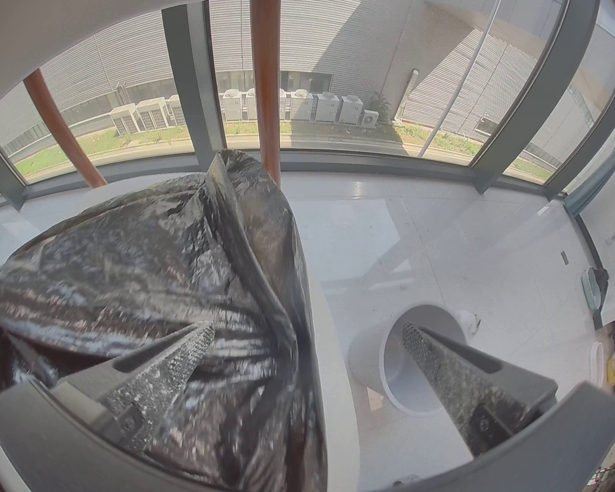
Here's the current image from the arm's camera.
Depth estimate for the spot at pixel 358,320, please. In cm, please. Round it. 59
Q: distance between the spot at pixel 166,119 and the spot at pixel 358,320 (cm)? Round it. 95
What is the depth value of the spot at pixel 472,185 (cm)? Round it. 108
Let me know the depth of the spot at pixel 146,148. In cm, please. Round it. 64
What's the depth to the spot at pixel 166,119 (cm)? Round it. 54
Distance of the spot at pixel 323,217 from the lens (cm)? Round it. 76
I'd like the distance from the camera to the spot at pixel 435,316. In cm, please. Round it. 37
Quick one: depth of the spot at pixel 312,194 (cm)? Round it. 80
